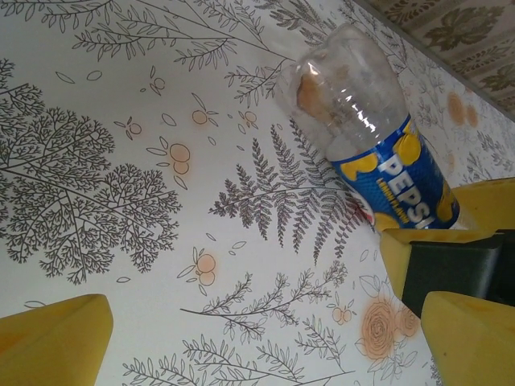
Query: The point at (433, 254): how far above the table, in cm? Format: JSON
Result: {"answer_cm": 7.7}
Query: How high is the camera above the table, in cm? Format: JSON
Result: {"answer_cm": 15.7}
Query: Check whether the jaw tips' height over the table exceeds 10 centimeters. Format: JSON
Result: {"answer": false}
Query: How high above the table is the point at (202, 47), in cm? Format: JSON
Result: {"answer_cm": 0.0}
